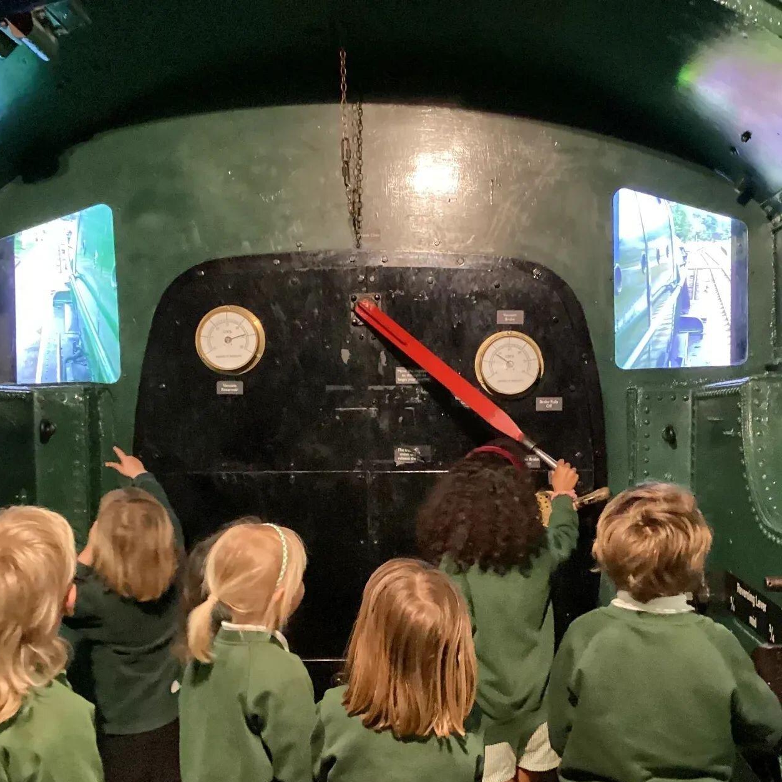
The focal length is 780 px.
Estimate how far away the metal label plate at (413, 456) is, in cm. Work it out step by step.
Opposite edges: (393, 456), (432, 453)
Real size: about 15.6 cm
Apparent size = sqrt((432 - 393)^2 + (456 - 453)^2) = 39 px
Depth = focal length * real size / apparent size = 780 * 15.6 / 39 = 312.0 cm
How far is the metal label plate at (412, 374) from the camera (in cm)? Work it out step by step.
Opposite edges: (394, 377), (429, 377)
Real size: about 14.0 cm
Apparent size = 429 - 394 = 35 px
Depth = focal length * real size / apparent size = 780 * 14.0 / 35 = 312.0 cm
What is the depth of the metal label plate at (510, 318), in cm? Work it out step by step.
Opposite edges: (496, 317), (524, 317)
Real size: about 11.2 cm
Apparent size = 524 - 496 = 28 px
Depth = focal length * real size / apparent size = 780 * 11.2 / 28 = 312.0 cm
